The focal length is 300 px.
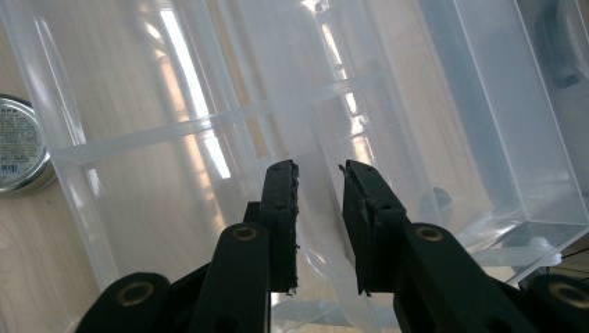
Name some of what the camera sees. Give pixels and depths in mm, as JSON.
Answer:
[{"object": "round metal tin", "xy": [17, 146], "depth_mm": 198}]

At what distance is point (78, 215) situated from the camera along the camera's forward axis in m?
0.23

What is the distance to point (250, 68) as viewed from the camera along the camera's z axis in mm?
287

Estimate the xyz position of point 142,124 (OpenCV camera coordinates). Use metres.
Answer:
(-0.125, -0.035, 0.248)

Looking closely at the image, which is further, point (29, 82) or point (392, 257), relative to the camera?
point (29, 82)

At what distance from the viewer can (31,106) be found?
20.4cm

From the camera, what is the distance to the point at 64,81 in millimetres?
232

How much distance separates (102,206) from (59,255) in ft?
0.15

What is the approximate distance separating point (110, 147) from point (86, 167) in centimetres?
2.2

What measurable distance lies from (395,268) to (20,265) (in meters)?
0.26

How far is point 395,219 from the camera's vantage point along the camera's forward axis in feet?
0.25

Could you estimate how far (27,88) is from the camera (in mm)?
222

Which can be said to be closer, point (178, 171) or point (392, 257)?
point (392, 257)

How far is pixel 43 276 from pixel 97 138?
0.352ft

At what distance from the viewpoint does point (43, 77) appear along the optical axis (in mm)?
228

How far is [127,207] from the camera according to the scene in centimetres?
23.7

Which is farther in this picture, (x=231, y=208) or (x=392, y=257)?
(x=231, y=208)

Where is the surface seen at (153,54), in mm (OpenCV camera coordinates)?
(-120, -96, 257)
